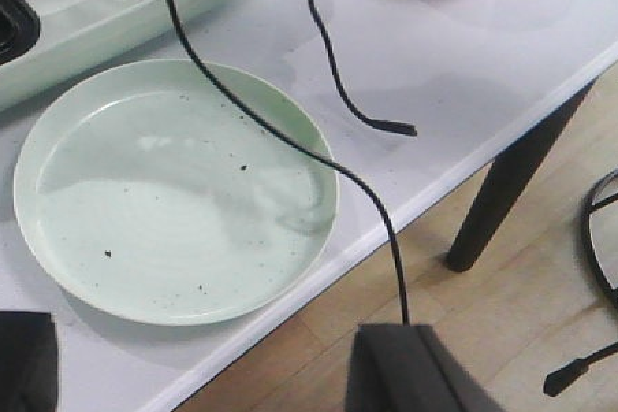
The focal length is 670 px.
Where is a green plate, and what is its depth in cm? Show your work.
Pixel: (163, 208)
Edge pixels: (45, 112), (280, 294)
Apparent size = sqrt((280 - 45)^2 + (294 - 112)^2) = 297 px
Real size: about 17.8 cm
Distance from the camera = focal length * real size / apparent size = 670 * 17.8 / 297 = 40.2 cm
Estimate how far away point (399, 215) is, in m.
0.408
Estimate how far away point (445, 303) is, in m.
1.263
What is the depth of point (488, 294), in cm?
127.6
